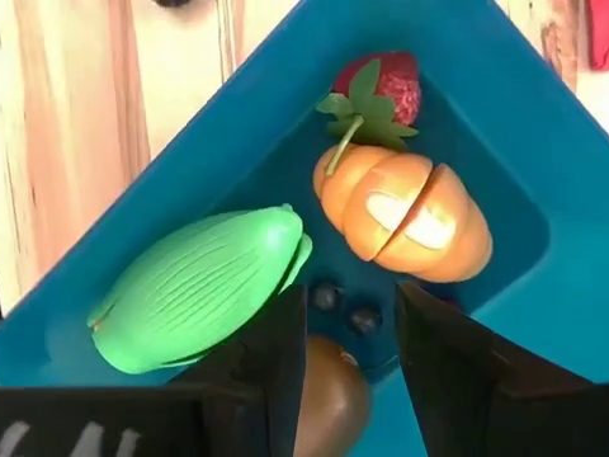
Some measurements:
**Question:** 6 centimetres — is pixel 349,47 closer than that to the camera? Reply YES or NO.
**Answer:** NO.

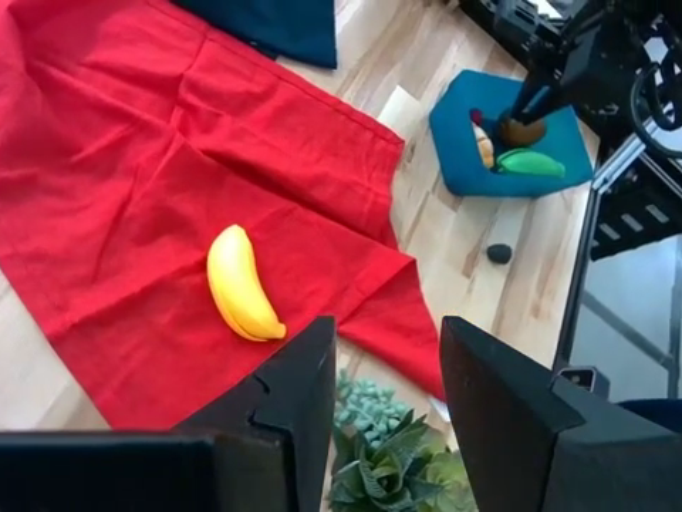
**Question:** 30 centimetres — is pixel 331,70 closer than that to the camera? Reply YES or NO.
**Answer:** NO.

